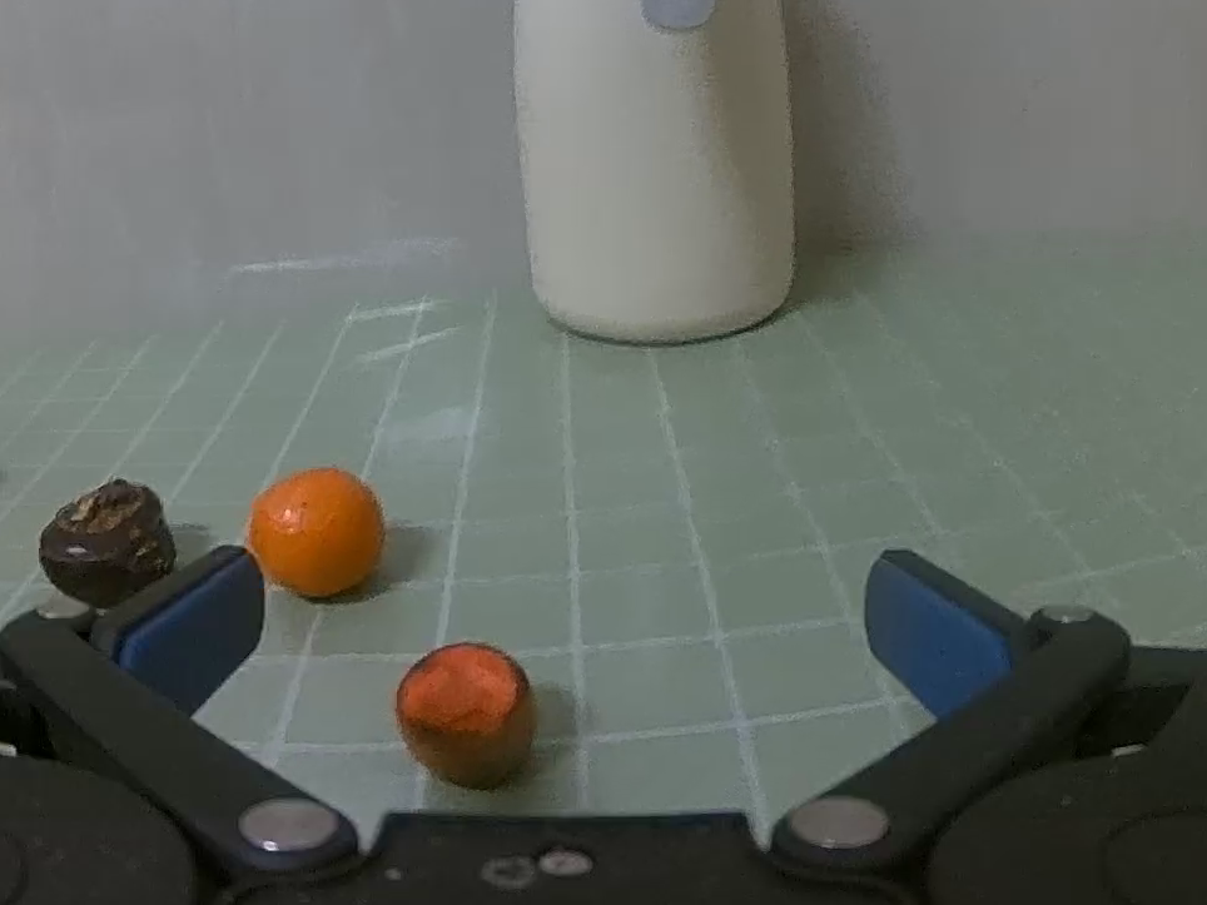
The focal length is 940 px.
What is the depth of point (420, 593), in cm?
25.7
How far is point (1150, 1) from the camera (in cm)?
47.1
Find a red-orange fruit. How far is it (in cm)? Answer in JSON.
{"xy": [466, 699], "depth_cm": 18.0}
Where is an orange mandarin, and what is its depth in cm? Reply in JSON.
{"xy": [316, 533], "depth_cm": 24.3}
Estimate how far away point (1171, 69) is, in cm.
48.4
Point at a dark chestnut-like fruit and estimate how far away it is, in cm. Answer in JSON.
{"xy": [105, 523], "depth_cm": 25.3}
